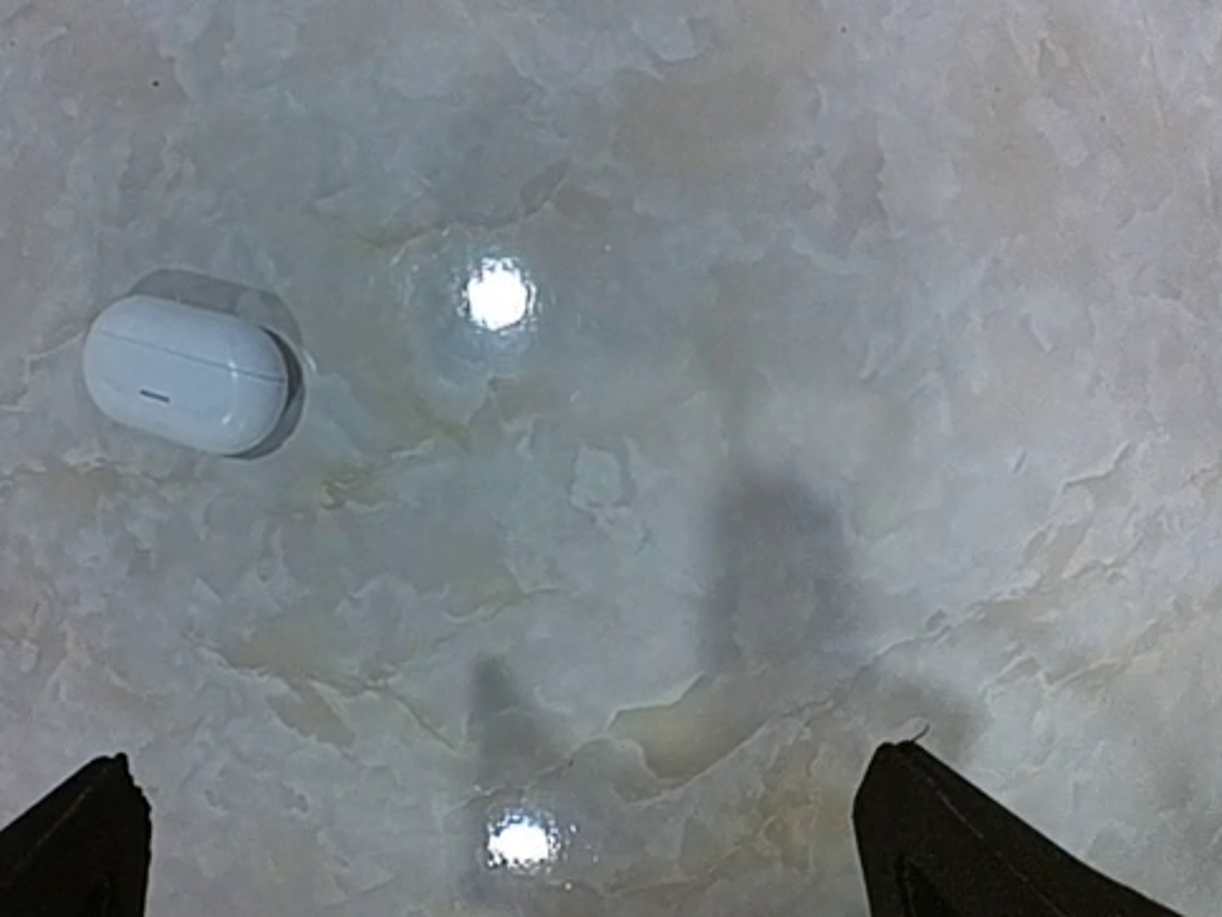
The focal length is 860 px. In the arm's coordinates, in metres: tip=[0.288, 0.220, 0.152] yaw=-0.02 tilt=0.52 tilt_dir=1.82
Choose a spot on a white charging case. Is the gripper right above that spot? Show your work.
White charging case: at (190, 375)
Where the gripper would land: (579, 593)
Gap right in the picture ≈ -0.106 m
Gap up in the picture ≈ 0.064 m
Picture right, in the arm's axes = (cos(yaw), sin(yaw)) = (cos(-0.02), sin(-0.02)) = (1.000, -0.020)
Picture up, in the arm's axes = (-sin(yaw), cos(yaw)) = (0.020, 1.000)
Move = gap right * picture right + gap up * picture up = -0.106 * (1.000, -0.020) + 0.064 * (0.020, 1.000) = (-0.105, 0.066) m
New position = tip + move = (0.288, 0.220) + (-0.105, 0.066) = (0.183, 0.286) m
Length of the move = sqrt((-0.105)^2 + 0.066^2) = 0.124 m
Lined up (within 0.02 m)? 0.124 >= 0.02, so no
